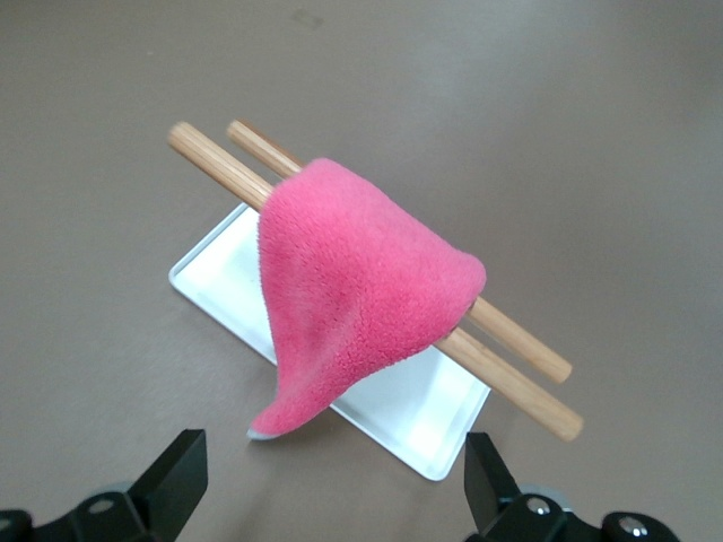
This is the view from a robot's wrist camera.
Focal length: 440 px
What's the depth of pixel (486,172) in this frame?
42.9 cm

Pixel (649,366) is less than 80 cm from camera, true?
yes

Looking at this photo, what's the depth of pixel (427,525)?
28.9 cm

